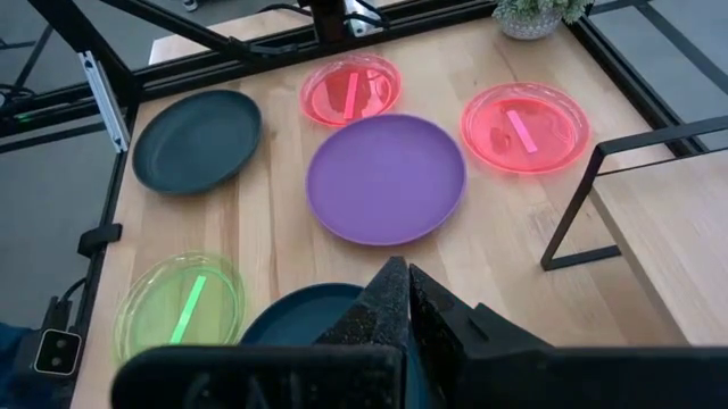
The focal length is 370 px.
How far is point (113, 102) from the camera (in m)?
0.571
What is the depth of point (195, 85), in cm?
62.3
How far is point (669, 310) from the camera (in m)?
0.216
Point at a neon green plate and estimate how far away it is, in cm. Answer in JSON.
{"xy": [183, 306], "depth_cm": 42.4}
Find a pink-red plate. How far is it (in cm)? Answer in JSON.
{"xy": [524, 124], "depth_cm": 48.5}
